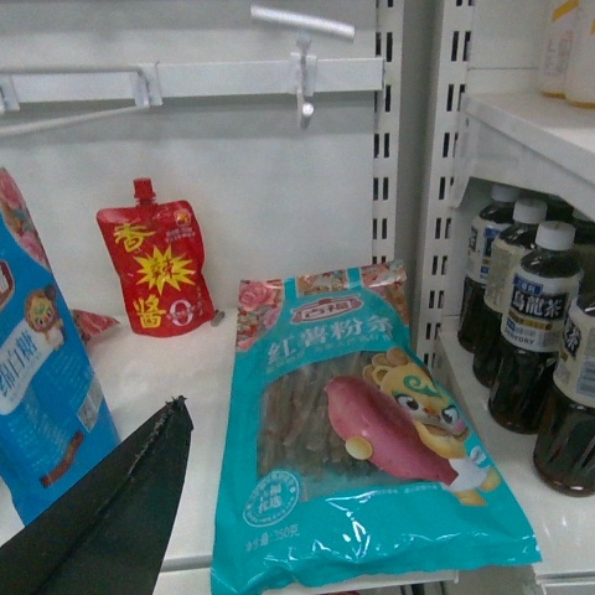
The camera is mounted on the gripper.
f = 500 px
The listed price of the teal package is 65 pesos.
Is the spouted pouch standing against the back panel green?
No, it is red.
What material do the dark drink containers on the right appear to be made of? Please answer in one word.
Plastic
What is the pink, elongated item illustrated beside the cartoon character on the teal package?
A sweet potato
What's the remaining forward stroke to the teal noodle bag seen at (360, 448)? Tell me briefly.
17.6 centimetres more.
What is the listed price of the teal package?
The listed price of the teal package is 65 pesos.
